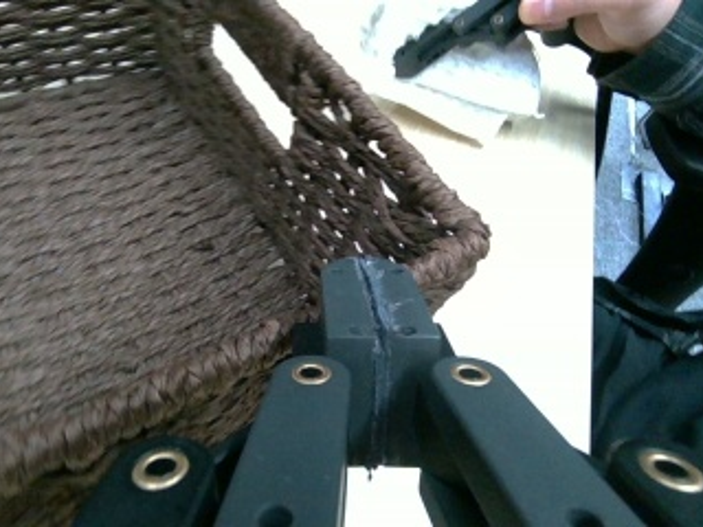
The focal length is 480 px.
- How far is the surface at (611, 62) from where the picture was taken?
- About 13.0 in.
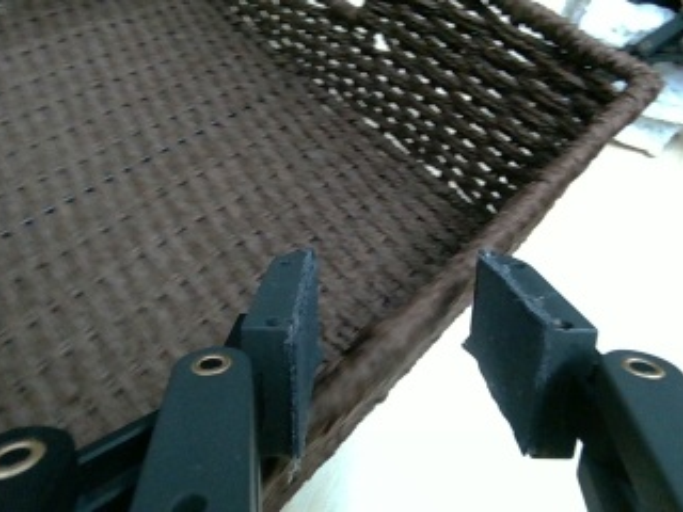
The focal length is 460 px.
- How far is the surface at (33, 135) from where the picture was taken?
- About 10.5 in.
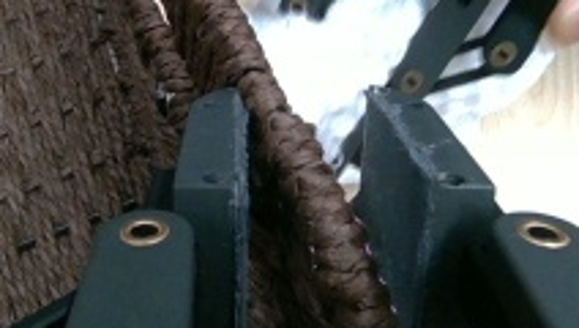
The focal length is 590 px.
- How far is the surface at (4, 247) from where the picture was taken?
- About 7.7 in.
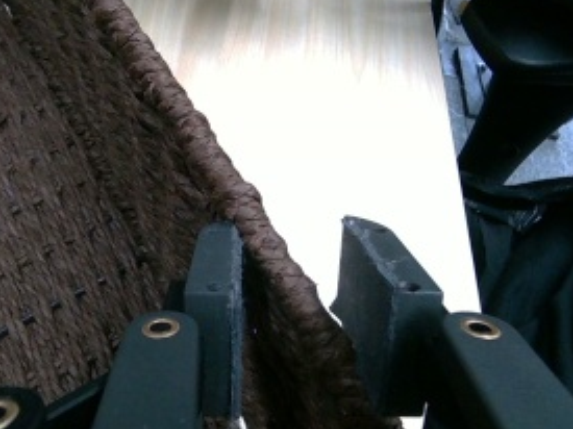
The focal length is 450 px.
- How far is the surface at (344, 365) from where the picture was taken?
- About 3.5 in.
